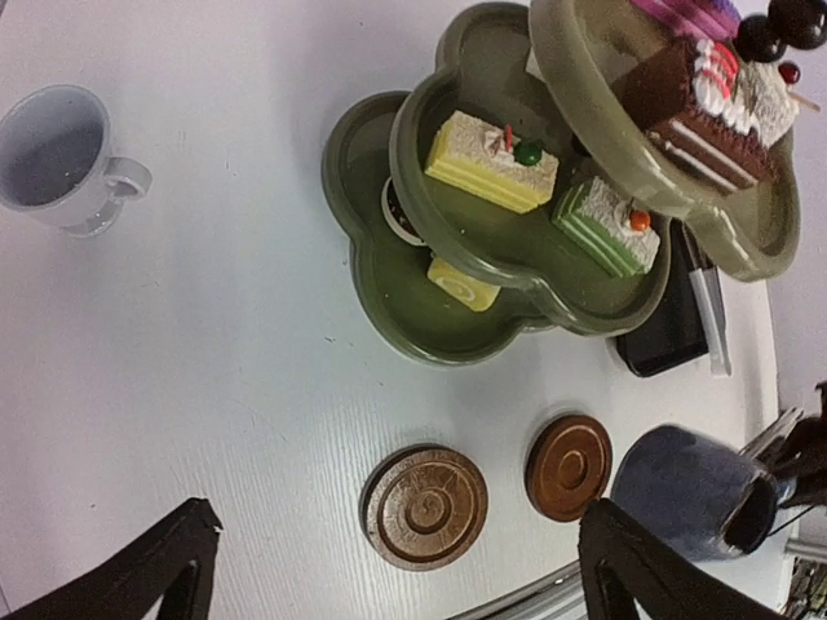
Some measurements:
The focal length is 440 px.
(1) sideways + vertical offset from gripper axis to the white mug
Solution: left: 0.235 meters / up: 0.087 meters
(2) what's the side-to-side gap from the fingers to the coasters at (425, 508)
Solution: right: 0.020 meters
(3) What's the forward offset of the white mug from the fingertips along the tool axis?
Solution: 0.187 meters
